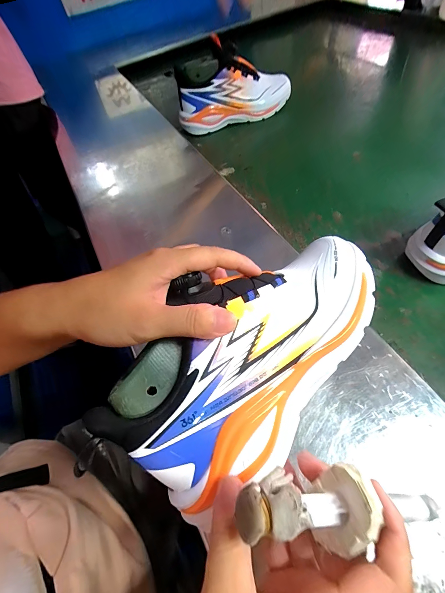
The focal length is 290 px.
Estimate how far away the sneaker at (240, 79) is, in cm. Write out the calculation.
Edge pixels: (177, 85), (291, 85)
Physical size across the view ≈ 25.2 cm
Size in pixels = 291 - 177 = 114 px
Depth = focal length × physical size / size in pixels = 290 × 25.2 / 114 = 64.1 cm
